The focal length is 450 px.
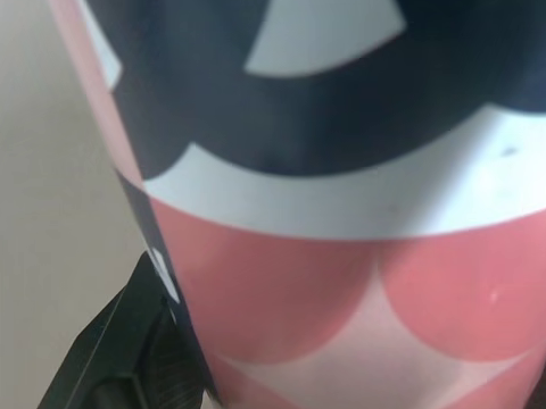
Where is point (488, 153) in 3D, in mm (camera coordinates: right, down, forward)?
(21, -5, 41)

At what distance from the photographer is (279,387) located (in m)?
0.056

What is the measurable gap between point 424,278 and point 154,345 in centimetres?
3.6

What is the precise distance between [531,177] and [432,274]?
1.4cm

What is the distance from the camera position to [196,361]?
67 mm

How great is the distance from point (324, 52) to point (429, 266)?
0.026m

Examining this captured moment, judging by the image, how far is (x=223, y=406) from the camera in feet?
0.220

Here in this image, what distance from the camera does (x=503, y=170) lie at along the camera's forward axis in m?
0.042

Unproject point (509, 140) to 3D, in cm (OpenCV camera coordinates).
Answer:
(2.2, -0.6, 4.1)

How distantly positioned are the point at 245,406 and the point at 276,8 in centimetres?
5.0

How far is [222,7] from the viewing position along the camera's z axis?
0.126ft

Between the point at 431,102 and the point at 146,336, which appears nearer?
the point at 431,102

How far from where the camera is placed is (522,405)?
0.062 m

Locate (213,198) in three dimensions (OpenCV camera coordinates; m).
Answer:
(-0.006, -0.001, 0.050)

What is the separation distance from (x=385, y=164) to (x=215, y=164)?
0.057 ft

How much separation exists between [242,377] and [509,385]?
35 mm

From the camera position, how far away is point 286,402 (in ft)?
0.186

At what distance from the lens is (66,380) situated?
58 millimetres

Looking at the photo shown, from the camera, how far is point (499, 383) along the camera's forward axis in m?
0.054

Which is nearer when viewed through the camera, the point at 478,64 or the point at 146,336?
the point at 478,64
